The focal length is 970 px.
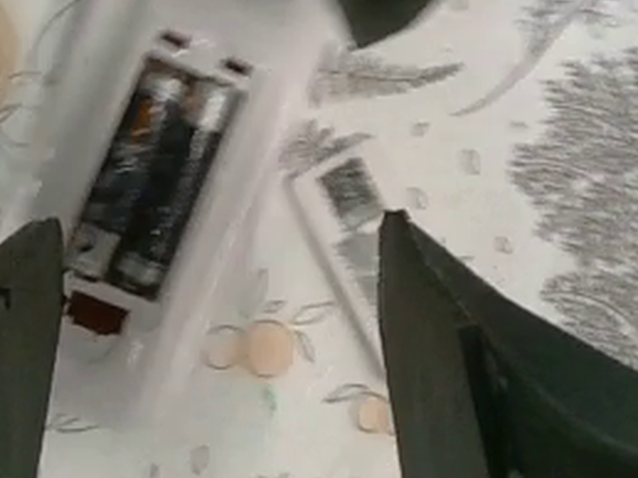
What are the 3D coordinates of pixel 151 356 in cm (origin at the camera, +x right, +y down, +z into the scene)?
(-3.7, 2.5, 21.4)

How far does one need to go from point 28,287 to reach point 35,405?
0.017 metres

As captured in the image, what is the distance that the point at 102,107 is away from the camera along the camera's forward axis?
184 mm

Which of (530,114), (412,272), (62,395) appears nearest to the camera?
(412,272)

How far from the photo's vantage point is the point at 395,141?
223 millimetres

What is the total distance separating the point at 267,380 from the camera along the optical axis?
0.222 meters

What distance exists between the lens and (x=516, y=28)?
228 mm

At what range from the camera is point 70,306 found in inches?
7.32

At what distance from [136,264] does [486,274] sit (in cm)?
8.6

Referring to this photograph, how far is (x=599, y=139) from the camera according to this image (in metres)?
0.238

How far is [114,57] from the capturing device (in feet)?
0.603

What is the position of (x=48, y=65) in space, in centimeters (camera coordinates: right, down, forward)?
(-5.7, -3.7, 19.9)

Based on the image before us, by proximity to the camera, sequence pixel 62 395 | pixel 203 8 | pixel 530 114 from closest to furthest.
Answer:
pixel 203 8, pixel 62 395, pixel 530 114

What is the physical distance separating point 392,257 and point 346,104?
0.274 feet

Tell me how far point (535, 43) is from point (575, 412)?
163mm

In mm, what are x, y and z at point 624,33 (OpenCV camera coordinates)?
(73, -50, 236)

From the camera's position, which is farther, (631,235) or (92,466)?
(631,235)

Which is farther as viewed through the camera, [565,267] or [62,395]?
[565,267]

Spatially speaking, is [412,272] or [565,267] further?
[565,267]

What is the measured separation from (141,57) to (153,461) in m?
0.090

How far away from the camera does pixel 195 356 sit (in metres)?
0.216

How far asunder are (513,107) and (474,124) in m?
0.011

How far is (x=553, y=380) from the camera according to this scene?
9.0 centimetres
